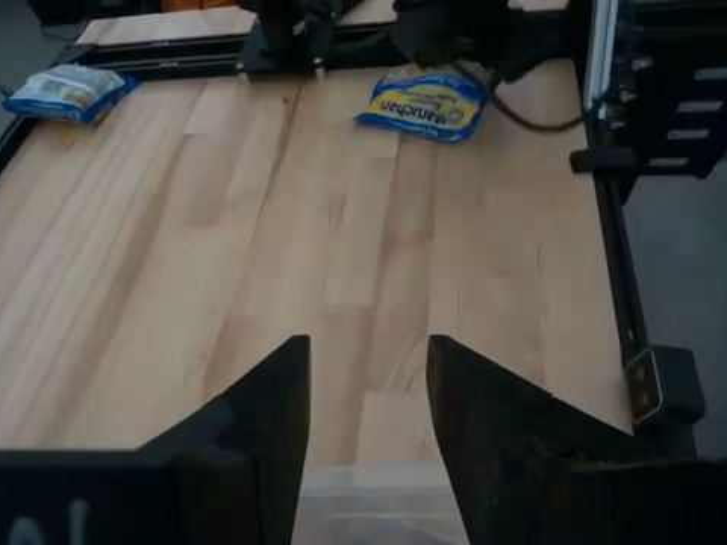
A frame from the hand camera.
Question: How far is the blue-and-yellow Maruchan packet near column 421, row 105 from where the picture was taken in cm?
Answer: 54.8 cm

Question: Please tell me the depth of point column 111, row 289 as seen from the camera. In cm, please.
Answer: 49.0 cm

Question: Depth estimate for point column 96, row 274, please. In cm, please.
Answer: 50.4 cm

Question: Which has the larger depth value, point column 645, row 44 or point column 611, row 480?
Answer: Point column 645, row 44

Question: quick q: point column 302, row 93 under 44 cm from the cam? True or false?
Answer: False

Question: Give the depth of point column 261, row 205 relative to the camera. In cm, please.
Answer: 53.2 cm

